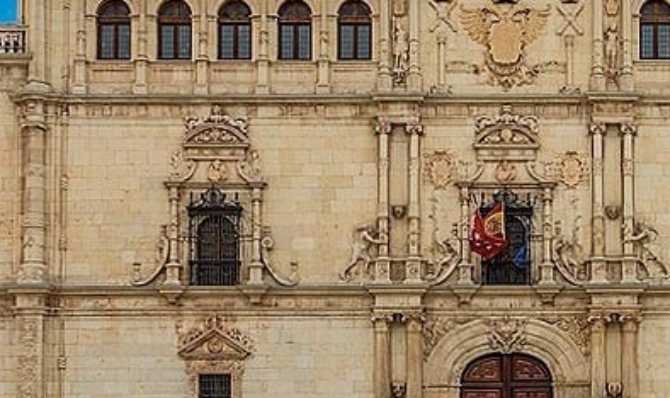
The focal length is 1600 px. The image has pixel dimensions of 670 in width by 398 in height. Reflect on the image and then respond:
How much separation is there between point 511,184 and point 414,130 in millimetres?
3029

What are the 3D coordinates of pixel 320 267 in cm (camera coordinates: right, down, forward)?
(-38, 188, 4364)

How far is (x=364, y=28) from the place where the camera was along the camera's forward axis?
146 feet

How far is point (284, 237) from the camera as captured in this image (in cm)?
4383

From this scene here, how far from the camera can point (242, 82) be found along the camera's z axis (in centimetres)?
4438

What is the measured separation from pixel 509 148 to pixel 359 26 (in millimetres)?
5382

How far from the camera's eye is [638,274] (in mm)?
42643

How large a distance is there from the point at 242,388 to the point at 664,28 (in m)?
15.2

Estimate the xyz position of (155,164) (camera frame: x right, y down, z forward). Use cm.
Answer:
(-485, -94, 4421)

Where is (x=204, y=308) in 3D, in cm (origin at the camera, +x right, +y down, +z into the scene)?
(-349, 297, 4359)

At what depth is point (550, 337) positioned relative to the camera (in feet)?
140

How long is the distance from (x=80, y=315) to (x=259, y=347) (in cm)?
491

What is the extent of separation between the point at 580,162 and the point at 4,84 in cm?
1591

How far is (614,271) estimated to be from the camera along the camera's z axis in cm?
4268

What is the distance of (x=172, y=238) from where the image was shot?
43804 millimetres

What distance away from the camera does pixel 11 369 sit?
4368 centimetres

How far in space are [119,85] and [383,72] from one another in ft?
23.7

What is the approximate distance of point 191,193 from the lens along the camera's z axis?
44.0 metres
